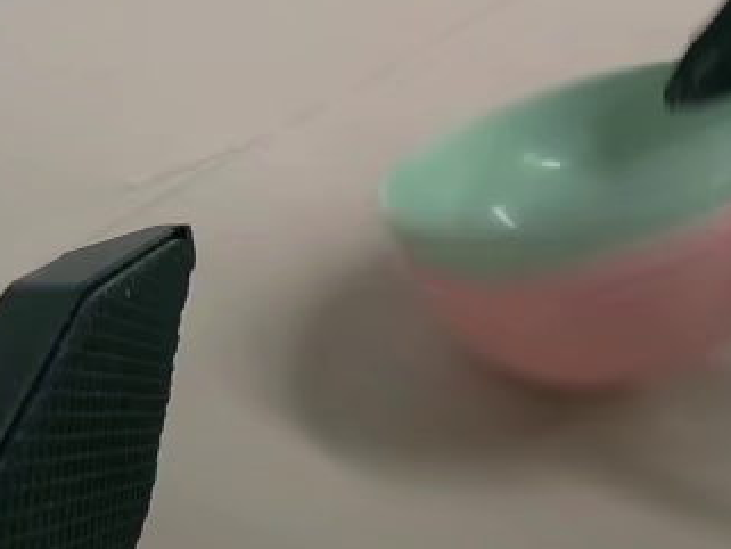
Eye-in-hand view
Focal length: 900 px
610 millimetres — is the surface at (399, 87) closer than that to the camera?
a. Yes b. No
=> a. Yes
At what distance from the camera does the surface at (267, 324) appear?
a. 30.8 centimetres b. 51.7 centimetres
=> a. 30.8 centimetres
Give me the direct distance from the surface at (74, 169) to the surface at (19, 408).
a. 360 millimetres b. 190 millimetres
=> a. 360 millimetres
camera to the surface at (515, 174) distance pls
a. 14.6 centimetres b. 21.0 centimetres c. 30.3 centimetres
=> c. 30.3 centimetres
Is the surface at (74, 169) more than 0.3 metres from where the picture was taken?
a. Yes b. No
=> a. Yes
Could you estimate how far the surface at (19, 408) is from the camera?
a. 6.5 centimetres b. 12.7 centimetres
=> a. 6.5 centimetres
